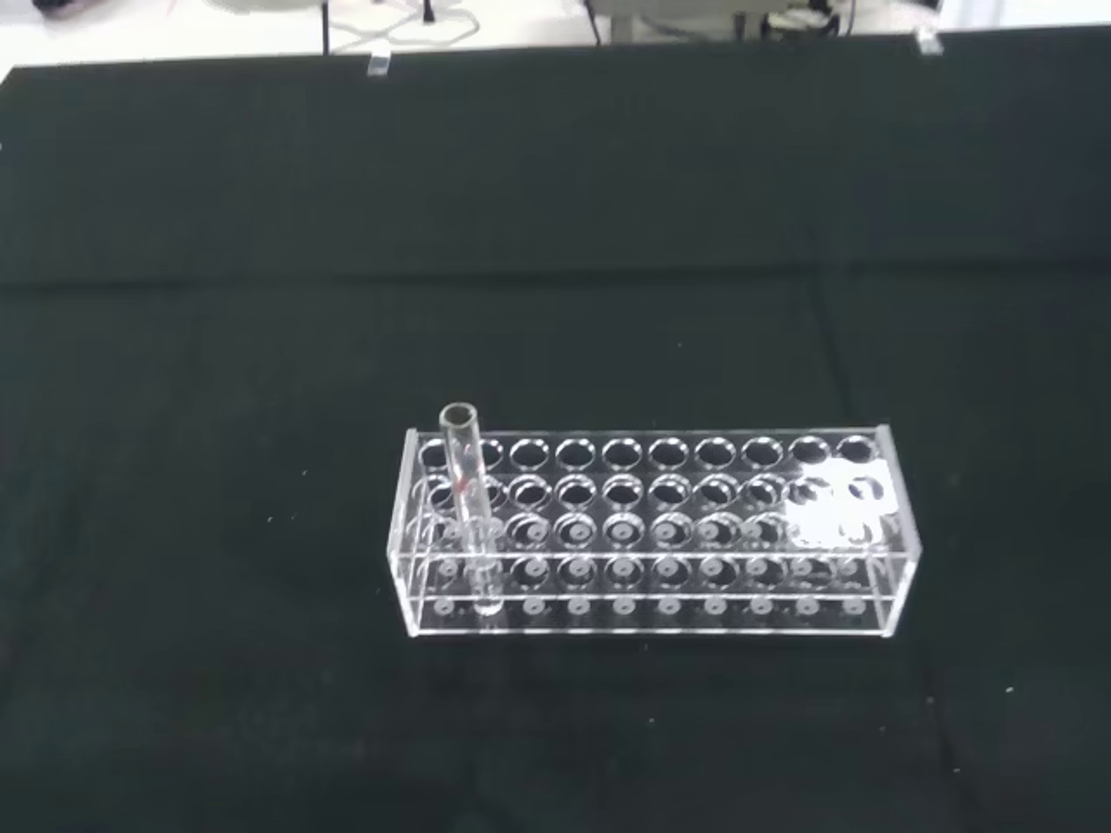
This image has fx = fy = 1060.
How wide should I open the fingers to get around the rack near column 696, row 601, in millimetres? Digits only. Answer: 103
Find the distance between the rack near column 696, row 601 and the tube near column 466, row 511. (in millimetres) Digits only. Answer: 143
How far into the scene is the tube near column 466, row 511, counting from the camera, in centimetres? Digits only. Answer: 49.2
